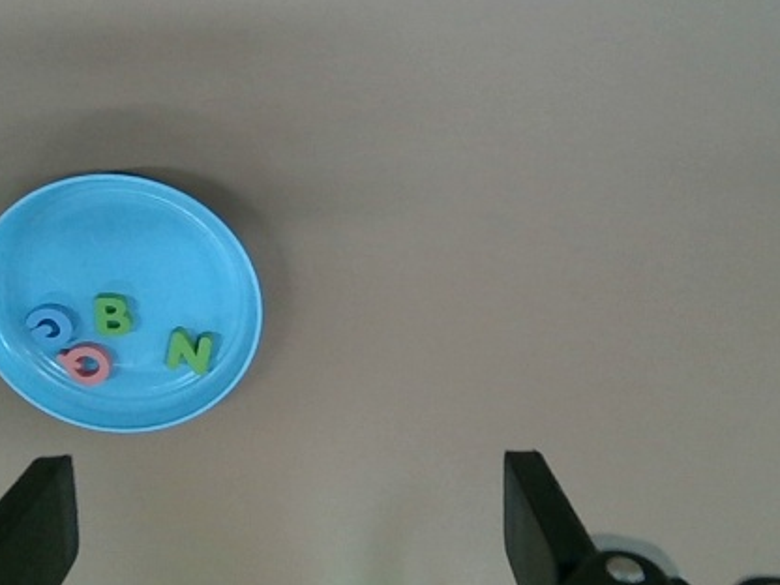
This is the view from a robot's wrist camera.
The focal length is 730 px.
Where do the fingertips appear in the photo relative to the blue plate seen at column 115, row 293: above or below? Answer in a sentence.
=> In the photo, the fingertips are below the blue plate seen at column 115, row 293.
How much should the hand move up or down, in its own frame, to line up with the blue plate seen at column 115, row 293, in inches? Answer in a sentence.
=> It's 1.8 inches down.
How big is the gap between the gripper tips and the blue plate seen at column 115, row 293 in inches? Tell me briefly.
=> Around 15.0 inches to the blue plate.
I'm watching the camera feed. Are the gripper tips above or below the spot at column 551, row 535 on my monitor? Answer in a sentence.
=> In the image, the gripper tips are above the spot at column 551, row 535.
